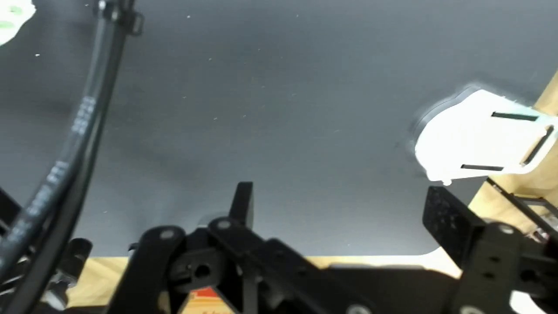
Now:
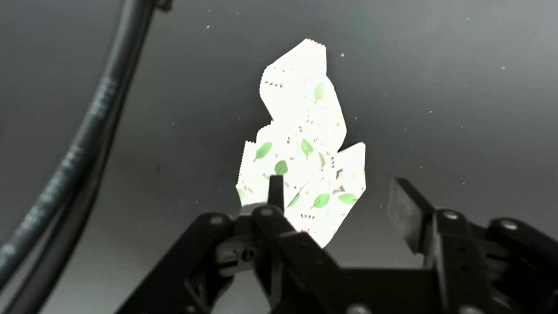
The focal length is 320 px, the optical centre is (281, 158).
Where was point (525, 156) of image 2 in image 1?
[328, 72]
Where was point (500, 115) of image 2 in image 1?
[306, 46]
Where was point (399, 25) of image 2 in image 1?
out of view
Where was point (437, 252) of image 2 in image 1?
on the gripper
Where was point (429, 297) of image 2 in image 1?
on the gripper
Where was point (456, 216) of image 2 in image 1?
on the gripper
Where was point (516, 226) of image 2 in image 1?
on the gripper
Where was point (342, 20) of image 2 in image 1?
out of view
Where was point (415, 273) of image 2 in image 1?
on the gripper
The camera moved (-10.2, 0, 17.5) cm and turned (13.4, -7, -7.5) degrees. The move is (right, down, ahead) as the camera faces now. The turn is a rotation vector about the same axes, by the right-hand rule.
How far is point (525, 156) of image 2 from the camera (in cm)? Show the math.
Same point in image 1: (328, 72)
Lens distortion: small
Without the rotation = (328, 72) rotated by (-13.4, 7, 7.5) degrees = (373, 157)
Shift in x = 373 - 525 = -152 px
Pixels from centre = 373 - 281 = 92 px
Depth = (focal length * move right - pixels from centre * move ahead) / shift = (320 * (-10.2) - 92 * 17.5) / (-152) = (-3264 - 1610) / (-152) = -4874 / (-152) = 32.1 cm
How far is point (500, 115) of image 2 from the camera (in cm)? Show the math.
Same point in image 1: (306, 46)
Lens distortion: small
Without the rotation = (306, 46) rotated by (-13.4, 7, 7.5) degrees = (353, 130)
Shift in x = 353 - 500 = -147 px
Pixels from centre = 353 - 281 = 72 px
Depth = (focal length * move right - pixels from centre * move ahead) / shift = (320 * (-10.2) - 72 * 17.5) / (-147) = (-3264 - 1260) / (-147) = -4524 / (-147) = 30.8 cm
